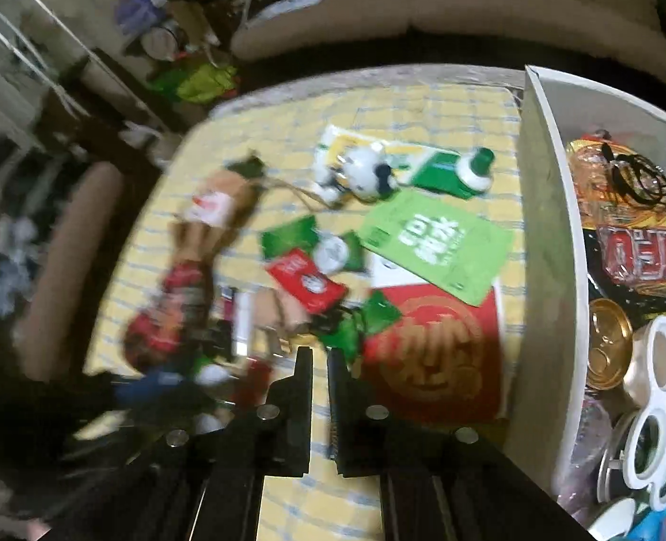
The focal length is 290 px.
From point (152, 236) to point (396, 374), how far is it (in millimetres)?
369

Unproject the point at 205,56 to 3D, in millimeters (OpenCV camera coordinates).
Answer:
(-515, -907, 895)

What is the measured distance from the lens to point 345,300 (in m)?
0.226

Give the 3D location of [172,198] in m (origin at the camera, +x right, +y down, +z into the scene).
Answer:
(-0.241, -0.111, 0.385)

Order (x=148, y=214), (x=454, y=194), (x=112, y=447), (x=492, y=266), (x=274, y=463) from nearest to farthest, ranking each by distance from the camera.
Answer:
(x=274, y=463), (x=112, y=447), (x=492, y=266), (x=454, y=194), (x=148, y=214)

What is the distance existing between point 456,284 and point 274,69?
99.9cm

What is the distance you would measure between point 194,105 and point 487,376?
1.475 m

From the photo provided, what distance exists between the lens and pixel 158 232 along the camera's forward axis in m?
0.360

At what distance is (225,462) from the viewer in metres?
0.060

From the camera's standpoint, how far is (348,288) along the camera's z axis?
8.96 inches

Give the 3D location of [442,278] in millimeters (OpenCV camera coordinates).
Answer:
(80, 6, 204)

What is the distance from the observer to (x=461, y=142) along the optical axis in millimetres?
258

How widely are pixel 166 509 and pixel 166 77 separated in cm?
175.9

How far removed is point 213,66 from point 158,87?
489mm

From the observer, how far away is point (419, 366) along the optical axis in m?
0.184

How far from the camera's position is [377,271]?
0.755ft

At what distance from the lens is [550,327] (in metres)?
0.114

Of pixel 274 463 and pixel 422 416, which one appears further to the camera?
pixel 422 416

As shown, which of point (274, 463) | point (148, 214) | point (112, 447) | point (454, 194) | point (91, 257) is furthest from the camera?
point (91, 257)

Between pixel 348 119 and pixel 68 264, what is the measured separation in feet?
2.720

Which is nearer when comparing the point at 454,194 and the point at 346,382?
the point at 346,382

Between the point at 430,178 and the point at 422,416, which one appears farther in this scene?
the point at 430,178

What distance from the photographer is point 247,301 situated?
247mm
